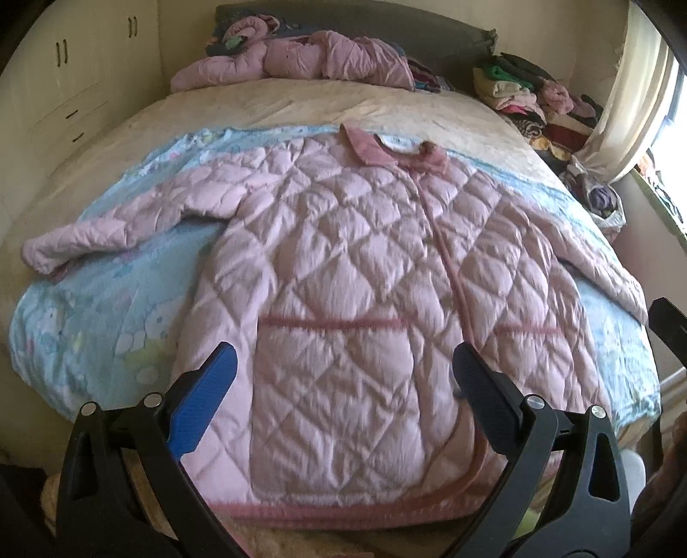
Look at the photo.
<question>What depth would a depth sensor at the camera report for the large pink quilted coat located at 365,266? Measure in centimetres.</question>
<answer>28.6</answer>
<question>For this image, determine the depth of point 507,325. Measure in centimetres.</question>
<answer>25.1</answer>
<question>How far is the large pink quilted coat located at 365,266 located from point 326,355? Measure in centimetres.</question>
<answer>10.9</answer>
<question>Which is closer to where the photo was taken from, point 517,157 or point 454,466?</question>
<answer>point 454,466</answer>
